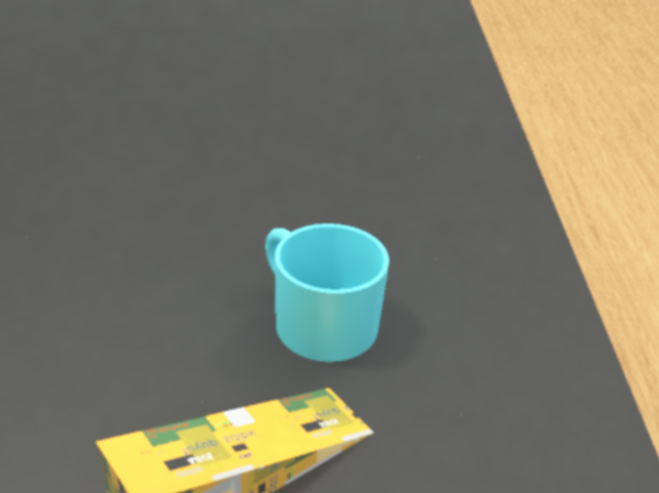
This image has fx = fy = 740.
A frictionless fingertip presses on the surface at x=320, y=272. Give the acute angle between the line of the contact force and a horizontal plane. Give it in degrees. 1 deg
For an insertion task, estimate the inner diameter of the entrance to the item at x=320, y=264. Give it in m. 0.076 meters
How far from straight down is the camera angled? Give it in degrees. 54 deg
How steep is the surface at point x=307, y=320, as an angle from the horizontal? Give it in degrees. 89 deg
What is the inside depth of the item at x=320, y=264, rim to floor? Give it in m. 0.062 meters
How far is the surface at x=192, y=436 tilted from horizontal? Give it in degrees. 19 deg
